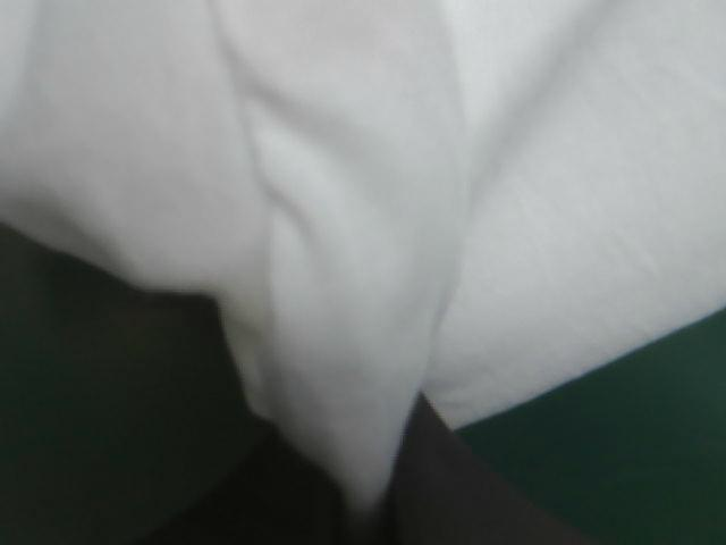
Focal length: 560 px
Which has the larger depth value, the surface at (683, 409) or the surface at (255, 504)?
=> The more distant is the surface at (683, 409).
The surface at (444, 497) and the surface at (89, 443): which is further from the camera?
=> The surface at (89, 443) is further.
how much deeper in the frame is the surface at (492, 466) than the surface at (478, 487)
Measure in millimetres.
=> Close to 48 mm.
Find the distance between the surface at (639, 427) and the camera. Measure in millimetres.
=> 116 mm or so.
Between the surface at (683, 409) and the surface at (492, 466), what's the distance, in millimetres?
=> That's roughly 41 mm.
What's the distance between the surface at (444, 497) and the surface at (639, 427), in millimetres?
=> It comes to 68 mm.
